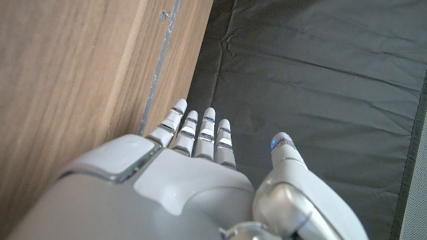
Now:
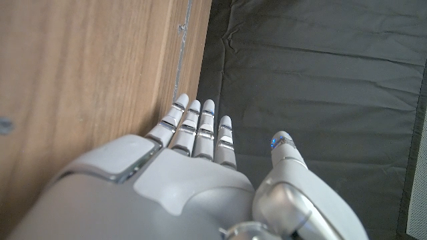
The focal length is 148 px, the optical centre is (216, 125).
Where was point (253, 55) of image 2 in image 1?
[250, 61]
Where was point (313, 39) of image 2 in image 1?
[312, 51]
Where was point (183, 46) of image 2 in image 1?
[169, 36]
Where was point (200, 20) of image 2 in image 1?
[195, 16]
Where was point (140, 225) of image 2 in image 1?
on the gripper
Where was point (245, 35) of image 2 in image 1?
[244, 40]
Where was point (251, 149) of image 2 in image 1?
[239, 157]
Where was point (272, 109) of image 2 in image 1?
[265, 118]
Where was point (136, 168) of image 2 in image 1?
on the gripper
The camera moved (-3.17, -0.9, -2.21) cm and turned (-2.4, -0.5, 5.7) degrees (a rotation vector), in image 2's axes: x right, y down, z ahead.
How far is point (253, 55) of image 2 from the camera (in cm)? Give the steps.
Same point in image 1: (250, 61)
Lens distortion: small, but non-square pixels can throw off triangulation
Depth: about 55.2 cm
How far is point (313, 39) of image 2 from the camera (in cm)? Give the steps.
Same point in image 1: (312, 51)
Lens distortion: small, but non-square pixels can throw off triangulation
Depth: about 55.4 cm
